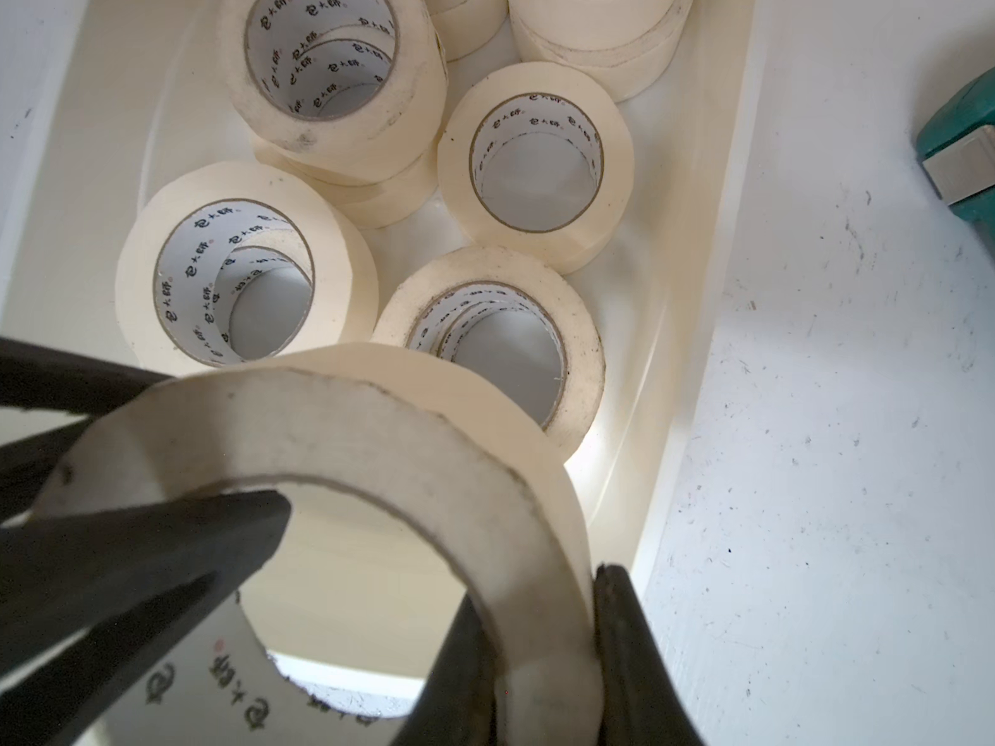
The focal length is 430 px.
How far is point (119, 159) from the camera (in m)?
0.24
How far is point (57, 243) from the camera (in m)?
0.22
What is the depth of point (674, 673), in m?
0.27
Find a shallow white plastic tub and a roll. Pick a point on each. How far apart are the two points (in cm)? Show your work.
Shallow white plastic tub: pixel (147, 120), depth ≈ 24.7 cm
Roll: pixel (539, 96), depth ≈ 25.8 cm
Difference across the image ≈ 23.0 cm
Depth difference = 25.8 - 24.7 = 1.1 cm
Distance = √(difference across the image² + depth difference²) = √(23.0² + 1.1²) = 23.0 cm
